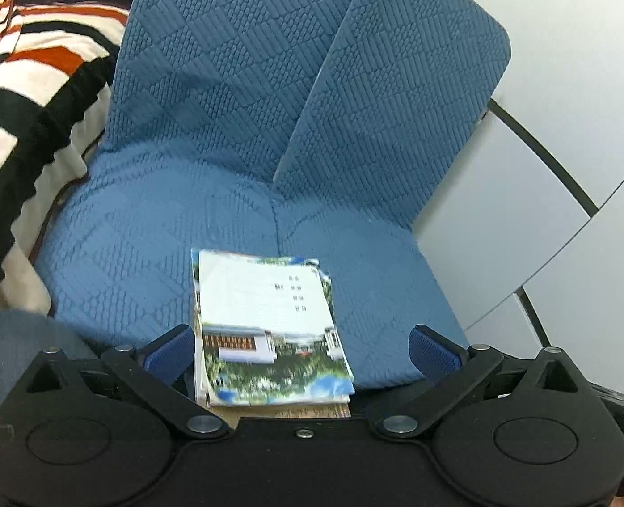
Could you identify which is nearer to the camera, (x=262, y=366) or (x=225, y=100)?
(x=262, y=366)

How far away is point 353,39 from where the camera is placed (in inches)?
18.07

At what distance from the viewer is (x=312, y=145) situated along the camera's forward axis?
59.4 cm

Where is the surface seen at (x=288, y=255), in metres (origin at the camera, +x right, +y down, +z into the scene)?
(-0.040, 0.003, 0.577)

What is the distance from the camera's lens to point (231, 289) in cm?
40.7

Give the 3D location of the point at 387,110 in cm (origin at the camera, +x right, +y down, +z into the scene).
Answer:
(13.8, -26.0, 57.3)

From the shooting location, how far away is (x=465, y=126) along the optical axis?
2.023 feet

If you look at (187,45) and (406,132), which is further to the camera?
(406,132)

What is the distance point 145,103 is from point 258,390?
1.712ft

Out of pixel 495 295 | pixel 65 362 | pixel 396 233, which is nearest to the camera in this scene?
pixel 65 362

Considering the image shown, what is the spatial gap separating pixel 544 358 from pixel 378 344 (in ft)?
1.487

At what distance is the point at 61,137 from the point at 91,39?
0.300 metres

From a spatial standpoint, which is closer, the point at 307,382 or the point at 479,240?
the point at 307,382

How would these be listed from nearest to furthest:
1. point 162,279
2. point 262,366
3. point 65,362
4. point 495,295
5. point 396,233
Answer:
point 65,362 → point 262,366 → point 162,279 → point 495,295 → point 396,233

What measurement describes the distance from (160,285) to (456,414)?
442mm

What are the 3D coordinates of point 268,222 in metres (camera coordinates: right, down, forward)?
(-0.077, -0.055, 0.609)

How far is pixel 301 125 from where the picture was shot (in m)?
0.567

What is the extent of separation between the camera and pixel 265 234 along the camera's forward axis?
0.587m

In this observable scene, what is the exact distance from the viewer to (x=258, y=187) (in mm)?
657

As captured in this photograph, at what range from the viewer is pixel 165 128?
584 mm

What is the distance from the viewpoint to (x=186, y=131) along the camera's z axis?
59.7cm

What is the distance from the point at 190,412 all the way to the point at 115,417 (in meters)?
0.017

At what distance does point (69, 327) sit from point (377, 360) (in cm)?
43.9
